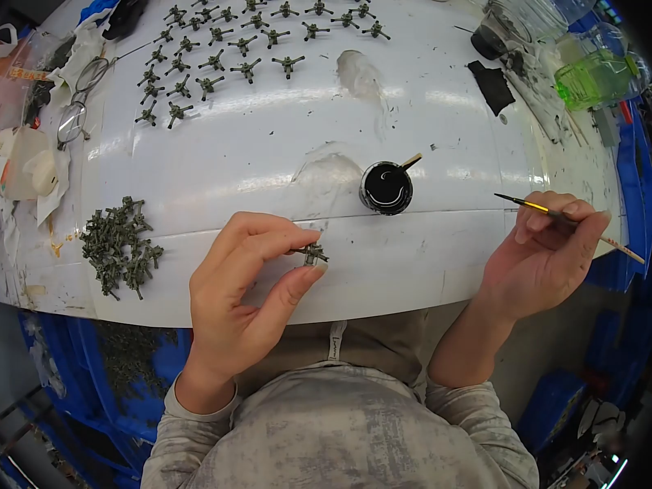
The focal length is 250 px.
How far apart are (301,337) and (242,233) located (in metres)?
0.274

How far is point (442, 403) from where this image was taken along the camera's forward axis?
0.255 metres

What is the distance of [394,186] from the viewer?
17.2 centimetres

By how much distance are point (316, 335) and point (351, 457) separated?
219 mm

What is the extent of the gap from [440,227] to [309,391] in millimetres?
216

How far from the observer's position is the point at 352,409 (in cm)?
20.0

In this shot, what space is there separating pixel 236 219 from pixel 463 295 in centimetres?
21.5

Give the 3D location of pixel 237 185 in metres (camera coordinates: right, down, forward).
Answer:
(-0.071, -0.048, 0.191)

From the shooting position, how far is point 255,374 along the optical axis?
0.326 metres

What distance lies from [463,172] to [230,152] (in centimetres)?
21.2

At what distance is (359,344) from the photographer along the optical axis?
0.357 metres

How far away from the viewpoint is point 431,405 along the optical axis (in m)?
0.274

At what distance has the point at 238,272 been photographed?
0.124 meters

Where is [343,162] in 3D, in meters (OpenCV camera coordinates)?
(0.015, -0.067, 0.197)

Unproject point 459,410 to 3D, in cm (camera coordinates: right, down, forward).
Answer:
(16.6, 19.8, 22.1)

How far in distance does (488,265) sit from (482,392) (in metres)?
0.184

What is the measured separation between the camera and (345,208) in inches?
7.89

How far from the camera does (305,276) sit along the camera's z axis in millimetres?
146
